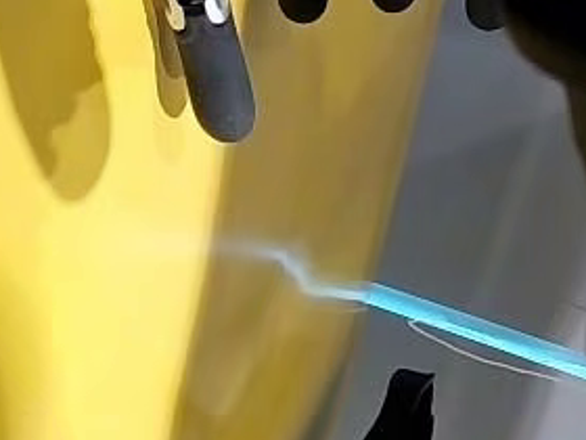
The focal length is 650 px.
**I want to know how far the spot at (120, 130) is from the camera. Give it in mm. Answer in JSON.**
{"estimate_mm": 155}

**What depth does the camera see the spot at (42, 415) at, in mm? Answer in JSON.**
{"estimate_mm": 165}

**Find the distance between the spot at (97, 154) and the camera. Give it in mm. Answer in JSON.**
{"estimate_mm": 150}

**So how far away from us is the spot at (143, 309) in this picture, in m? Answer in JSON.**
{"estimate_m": 0.199}

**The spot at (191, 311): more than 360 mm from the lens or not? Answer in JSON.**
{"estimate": false}

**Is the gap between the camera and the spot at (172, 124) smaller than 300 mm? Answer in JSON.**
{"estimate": true}

